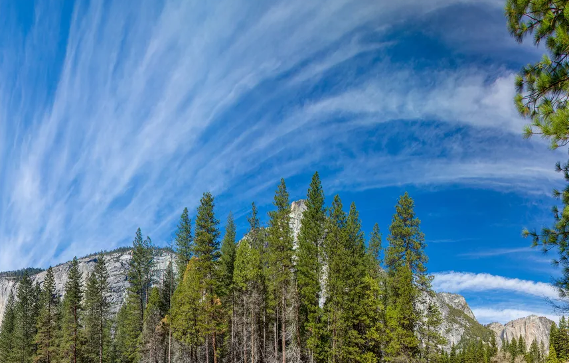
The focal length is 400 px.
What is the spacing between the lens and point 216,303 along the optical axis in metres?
32.8

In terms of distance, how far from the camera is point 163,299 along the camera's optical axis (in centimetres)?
4623

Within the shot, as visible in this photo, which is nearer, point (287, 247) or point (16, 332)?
point (287, 247)

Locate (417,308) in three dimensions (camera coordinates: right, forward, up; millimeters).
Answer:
(11469, 34761, -10964)

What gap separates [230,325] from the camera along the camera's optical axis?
123ft

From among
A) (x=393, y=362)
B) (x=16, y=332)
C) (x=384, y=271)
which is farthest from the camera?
(x=16, y=332)

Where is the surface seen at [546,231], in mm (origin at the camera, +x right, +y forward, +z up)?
(5196, 8051, -997)

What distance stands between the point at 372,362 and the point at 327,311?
5.26 meters

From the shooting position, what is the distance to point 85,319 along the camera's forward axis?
4383 centimetres

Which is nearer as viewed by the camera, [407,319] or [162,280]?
[407,319]

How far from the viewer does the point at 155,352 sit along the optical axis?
3987cm

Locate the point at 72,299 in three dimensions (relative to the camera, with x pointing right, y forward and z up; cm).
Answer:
(-2149, 4047, -1198)

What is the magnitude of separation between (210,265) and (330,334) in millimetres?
11280

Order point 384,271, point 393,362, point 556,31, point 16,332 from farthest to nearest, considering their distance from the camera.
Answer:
point 16,332, point 384,271, point 393,362, point 556,31

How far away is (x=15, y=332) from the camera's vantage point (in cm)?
5199

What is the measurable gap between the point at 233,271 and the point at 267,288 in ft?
14.9

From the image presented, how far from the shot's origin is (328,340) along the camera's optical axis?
106 feet

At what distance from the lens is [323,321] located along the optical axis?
1294 inches

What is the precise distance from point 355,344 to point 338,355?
1.98 metres

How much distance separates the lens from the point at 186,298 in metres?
33.3

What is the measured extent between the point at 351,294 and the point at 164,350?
2150 cm

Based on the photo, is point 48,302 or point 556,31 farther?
point 48,302

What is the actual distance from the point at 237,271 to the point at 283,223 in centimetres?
702
